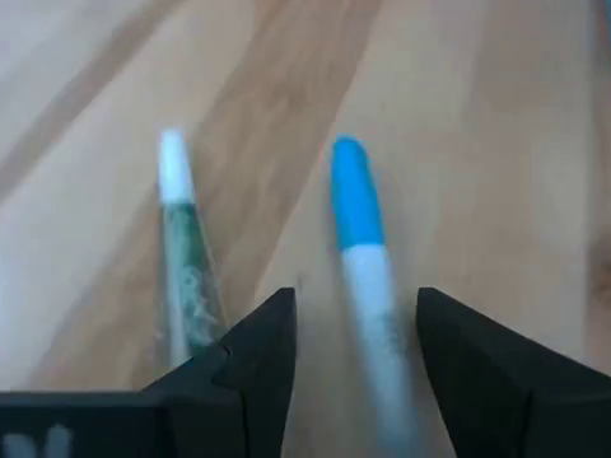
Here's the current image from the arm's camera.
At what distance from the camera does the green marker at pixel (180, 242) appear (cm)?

11.4 cm from the camera.

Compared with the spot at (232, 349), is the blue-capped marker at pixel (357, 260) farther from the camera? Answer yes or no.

yes

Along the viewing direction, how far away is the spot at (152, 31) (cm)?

Somewhere near 18.1 cm.

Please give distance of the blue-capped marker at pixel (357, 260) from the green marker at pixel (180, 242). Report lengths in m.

That's roughly 0.048 m.

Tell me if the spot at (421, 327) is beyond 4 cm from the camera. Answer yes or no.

yes

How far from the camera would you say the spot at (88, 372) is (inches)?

Close to 4.2 in.

